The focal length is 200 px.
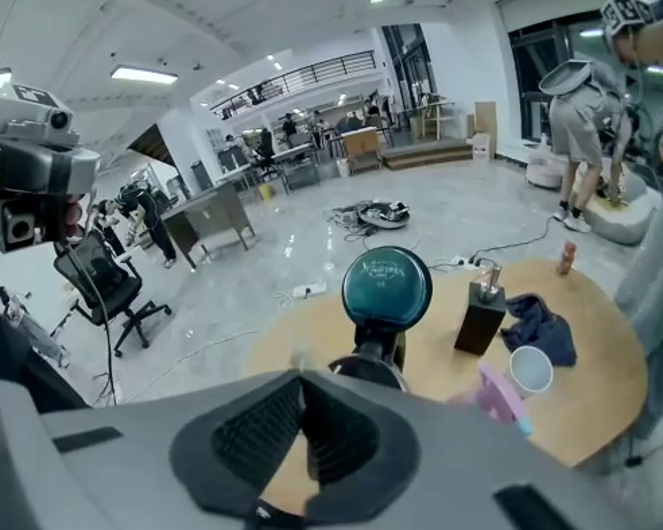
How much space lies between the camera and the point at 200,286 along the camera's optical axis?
5.737ft

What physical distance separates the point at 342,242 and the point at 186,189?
14.394ft

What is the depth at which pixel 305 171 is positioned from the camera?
12.702ft

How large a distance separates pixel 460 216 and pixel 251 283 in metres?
1.846

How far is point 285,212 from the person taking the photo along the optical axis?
9.310 feet

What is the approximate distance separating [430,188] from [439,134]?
2347 mm

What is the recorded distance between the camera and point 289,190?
3.902m

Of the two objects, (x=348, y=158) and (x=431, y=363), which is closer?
(x=431, y=363)

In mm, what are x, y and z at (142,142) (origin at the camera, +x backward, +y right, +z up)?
(-3316, -4490, 3126)

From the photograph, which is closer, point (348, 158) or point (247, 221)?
point (247, 221)

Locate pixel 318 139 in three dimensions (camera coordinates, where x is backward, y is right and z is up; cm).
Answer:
(-422.9, -23.4, 283.7)

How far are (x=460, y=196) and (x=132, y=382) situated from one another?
129.56 inches

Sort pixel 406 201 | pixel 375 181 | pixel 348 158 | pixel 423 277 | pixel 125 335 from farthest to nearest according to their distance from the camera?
pixel 348 158
pixel 375 181
pixel 406 201
pixel 125 335
pixel 423 277

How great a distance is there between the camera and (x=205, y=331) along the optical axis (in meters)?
1.231

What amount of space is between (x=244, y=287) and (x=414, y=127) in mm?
4855

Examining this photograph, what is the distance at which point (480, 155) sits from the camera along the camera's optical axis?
2.773 m

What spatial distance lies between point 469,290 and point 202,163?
5113 millimetres

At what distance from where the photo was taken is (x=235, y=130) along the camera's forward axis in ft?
14.236

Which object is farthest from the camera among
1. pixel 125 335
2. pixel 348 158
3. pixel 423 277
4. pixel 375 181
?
pixel 348 158

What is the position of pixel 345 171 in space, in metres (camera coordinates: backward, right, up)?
(-3.695, 0.289, 1.753)

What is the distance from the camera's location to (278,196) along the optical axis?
12.577 ft

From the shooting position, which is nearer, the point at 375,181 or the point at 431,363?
the point at 431,363

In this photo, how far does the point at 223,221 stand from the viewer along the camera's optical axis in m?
2.056
